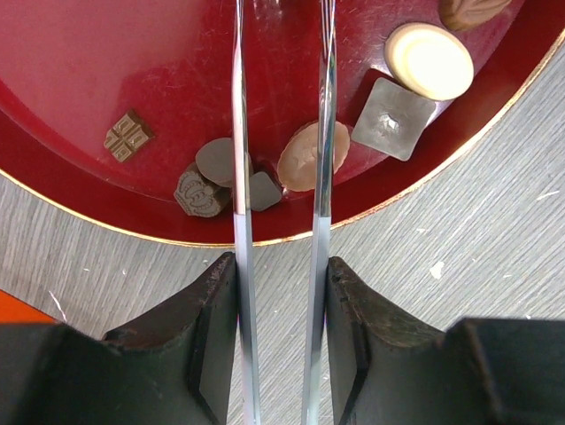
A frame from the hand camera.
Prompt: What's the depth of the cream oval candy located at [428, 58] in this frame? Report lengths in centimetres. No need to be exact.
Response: 15

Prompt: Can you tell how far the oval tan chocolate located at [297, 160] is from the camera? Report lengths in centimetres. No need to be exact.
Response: 17

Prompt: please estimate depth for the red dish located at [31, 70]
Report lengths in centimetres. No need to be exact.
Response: 18

